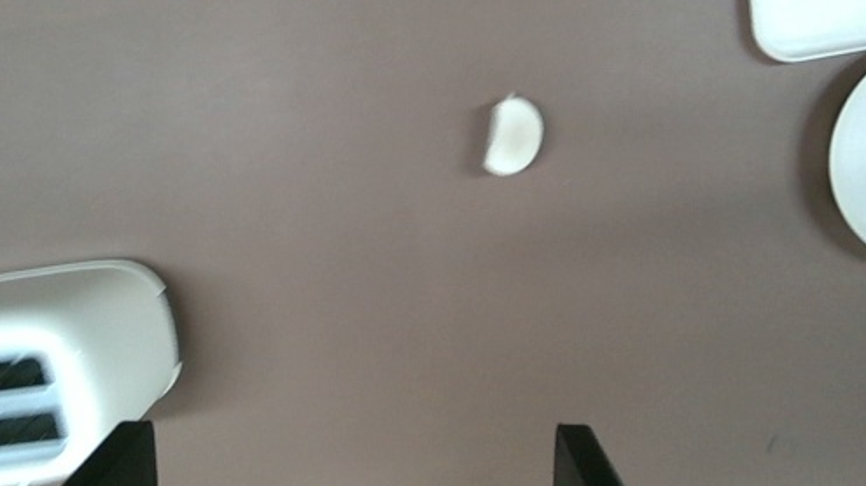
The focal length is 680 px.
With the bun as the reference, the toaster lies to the left in the picture.
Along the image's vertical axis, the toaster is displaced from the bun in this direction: down.
